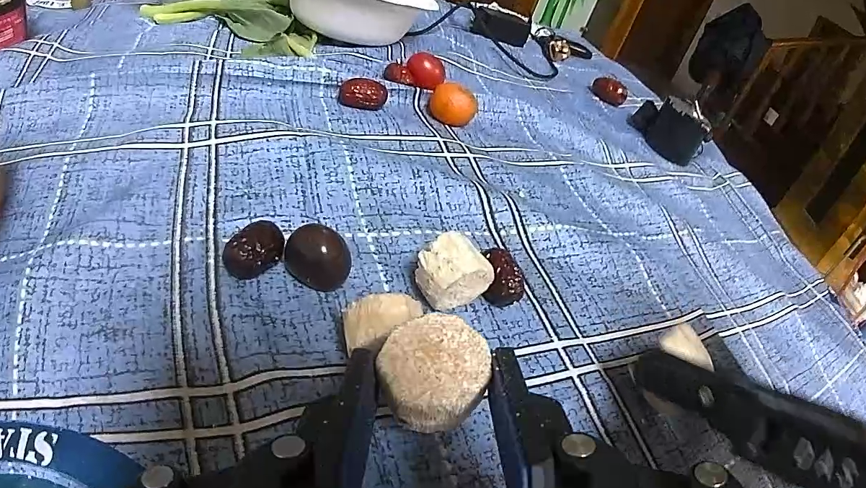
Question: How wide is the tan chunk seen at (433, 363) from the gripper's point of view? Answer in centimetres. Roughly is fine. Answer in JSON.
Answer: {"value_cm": 3}

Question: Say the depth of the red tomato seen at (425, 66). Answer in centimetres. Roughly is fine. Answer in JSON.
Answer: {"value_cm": 32}

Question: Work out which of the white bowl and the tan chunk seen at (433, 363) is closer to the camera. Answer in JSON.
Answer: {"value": "tan chunk"}

